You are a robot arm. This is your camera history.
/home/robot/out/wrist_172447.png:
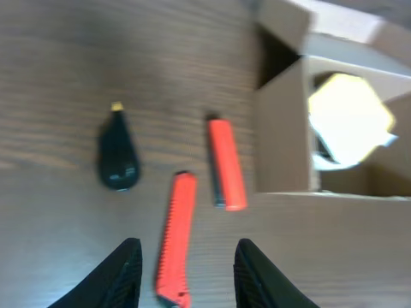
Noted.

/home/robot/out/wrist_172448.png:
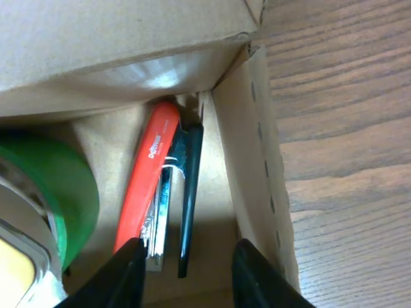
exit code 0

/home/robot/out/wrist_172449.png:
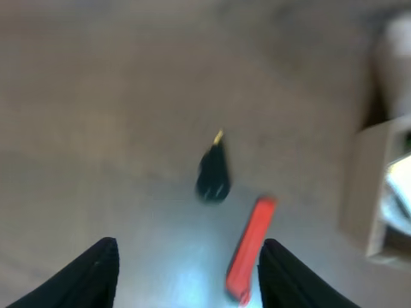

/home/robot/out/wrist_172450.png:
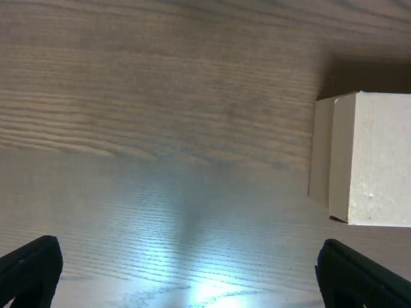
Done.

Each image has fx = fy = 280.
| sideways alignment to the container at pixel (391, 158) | Right: 21 cm |
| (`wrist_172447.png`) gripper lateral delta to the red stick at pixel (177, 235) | Left: 1 cm |
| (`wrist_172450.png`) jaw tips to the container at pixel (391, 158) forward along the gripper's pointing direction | 18 cm |
